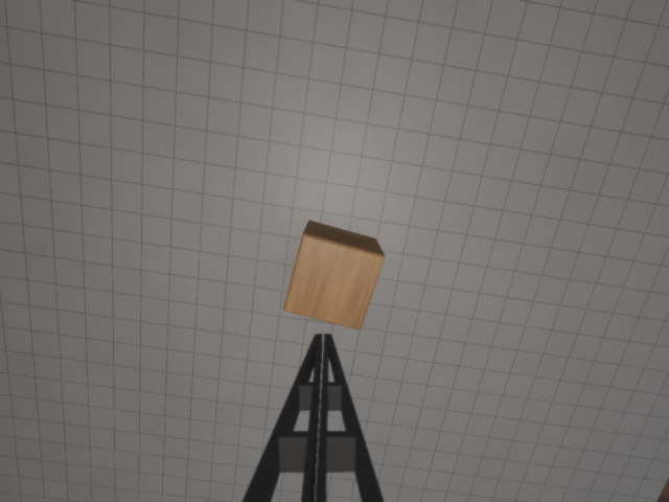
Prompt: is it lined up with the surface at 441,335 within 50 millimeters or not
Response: no

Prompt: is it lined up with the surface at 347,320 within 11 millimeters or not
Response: no

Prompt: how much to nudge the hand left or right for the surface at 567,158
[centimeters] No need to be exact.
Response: right by 15 centimeters

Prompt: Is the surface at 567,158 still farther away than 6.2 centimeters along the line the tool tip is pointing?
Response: yes

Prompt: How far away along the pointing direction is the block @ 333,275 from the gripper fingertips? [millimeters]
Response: 64 millimeters

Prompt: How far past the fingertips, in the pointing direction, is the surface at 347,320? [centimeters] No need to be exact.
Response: 6 centimeters

